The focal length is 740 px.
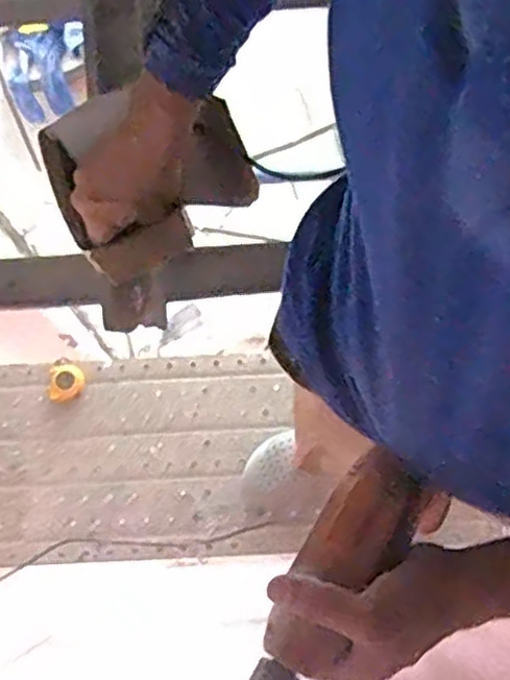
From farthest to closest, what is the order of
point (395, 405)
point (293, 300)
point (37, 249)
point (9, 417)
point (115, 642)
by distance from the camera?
1. point (37, 249)
2. point (9, 417)
3. point (115, 642)
4. point (293, 300)
5. point (395, 405)

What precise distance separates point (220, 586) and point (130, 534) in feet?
0.726

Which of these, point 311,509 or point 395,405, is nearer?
point 395,405

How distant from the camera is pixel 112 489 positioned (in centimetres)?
155.5

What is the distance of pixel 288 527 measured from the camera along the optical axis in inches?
60.04

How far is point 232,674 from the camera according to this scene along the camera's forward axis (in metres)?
1.309

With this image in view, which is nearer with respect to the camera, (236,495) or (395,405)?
(395,405)

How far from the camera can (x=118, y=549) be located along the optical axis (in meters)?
1.528

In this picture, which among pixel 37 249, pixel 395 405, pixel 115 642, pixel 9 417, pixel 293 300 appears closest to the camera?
pixel 395 405

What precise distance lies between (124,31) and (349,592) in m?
0.575

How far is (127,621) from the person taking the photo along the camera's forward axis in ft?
4.706

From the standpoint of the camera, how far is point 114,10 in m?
0.754

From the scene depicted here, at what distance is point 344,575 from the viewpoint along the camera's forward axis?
49.1 centimetres

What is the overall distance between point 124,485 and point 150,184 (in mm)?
1059

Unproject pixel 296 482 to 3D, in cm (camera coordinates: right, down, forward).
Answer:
(8.6, 29.6, 152.8)

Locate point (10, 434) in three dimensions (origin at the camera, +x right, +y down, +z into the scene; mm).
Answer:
(-526, 204, 1574)

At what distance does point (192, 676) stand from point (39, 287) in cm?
87.1

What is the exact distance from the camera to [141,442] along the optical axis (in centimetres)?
158.0

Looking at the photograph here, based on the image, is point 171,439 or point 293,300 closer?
point 293,300

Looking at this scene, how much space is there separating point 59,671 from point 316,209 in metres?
1.136

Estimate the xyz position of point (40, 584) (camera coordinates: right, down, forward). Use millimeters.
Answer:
(-439, 500, 1487)

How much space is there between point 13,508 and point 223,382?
0.520m

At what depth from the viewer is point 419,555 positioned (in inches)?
19.45
